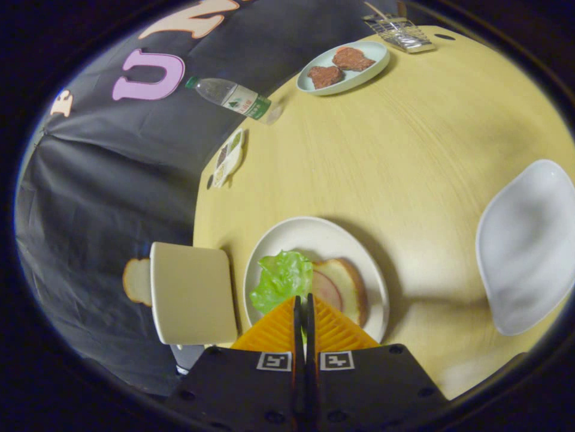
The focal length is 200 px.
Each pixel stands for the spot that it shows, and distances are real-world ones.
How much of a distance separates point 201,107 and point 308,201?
67.0 centimetres

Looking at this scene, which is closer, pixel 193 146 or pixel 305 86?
pixel 305 86

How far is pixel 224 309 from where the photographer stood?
1.053ft

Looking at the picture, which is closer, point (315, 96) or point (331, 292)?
point (331, 292)

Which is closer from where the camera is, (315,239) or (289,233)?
(315,239)

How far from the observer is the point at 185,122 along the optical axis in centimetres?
63.2

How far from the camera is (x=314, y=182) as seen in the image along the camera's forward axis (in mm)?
258

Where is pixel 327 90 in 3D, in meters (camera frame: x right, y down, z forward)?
(0.057, -0.233, 0.250)

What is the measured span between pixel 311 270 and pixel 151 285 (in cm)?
27.1

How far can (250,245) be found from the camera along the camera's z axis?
13.67 inches

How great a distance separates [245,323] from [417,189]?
36.3 cm

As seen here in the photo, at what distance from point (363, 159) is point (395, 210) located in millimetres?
80

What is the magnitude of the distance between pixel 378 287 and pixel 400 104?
24.3 centimetres

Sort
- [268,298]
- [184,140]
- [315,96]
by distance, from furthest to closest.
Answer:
[184,140], [315,96], [268,298]

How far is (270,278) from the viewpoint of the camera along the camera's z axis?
0.682 feet

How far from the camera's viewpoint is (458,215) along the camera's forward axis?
119 mm

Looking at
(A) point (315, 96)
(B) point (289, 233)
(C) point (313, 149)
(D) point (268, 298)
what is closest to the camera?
(D) point (268, 298)

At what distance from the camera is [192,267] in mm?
319

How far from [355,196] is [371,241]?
6.0 cm

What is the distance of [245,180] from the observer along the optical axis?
0.426 m

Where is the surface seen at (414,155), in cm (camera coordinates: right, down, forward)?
(12.6, -7.3, 15.9)

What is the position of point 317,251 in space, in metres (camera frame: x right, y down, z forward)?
(0.033, 0.045, 0.214)

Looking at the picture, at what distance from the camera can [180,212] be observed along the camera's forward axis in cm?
85.5
